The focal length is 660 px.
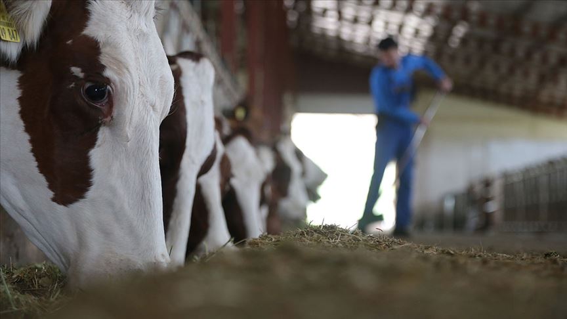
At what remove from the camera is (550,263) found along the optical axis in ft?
5.41

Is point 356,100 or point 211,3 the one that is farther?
point 356,100

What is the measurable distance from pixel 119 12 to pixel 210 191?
162 cm

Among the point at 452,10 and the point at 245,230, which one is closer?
the point at 245,230

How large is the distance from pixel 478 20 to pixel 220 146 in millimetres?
16409

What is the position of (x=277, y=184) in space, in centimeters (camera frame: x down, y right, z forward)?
(35, -9, 916)

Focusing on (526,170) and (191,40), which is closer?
(191,40)

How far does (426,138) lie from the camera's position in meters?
28.9

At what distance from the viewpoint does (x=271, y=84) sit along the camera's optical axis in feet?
52.4

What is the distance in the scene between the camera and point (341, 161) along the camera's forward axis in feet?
95.3

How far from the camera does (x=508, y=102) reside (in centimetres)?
2894

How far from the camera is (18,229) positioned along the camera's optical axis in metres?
2.60

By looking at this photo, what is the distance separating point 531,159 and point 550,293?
29.6 meters

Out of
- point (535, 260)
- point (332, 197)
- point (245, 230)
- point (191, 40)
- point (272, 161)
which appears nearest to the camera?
point (535, 260)

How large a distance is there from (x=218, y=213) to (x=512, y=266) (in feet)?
7.21

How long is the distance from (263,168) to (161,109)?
3.19m

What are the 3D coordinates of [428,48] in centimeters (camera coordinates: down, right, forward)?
(-402, 528, 2397)

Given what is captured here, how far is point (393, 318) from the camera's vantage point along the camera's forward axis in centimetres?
91

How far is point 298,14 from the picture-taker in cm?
2350

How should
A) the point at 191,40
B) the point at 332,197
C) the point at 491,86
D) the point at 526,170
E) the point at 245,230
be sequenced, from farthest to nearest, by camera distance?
1. the point at 491,86
2. the point at 332,197
3. the point at 526,170
4. the point at 191,40
5. the point at 245,230

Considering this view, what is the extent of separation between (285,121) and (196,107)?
19754 millimetres

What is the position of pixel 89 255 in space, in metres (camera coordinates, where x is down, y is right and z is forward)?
(0.26, -0.53, 1.79)

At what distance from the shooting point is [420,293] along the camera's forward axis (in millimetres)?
991
